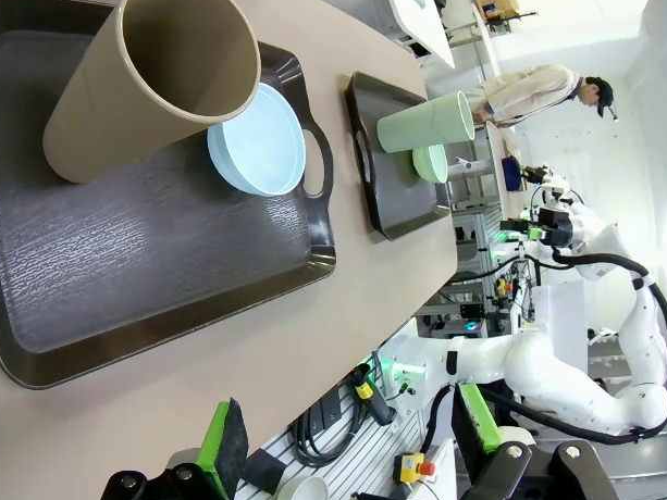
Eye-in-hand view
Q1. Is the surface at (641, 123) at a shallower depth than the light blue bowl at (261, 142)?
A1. No.

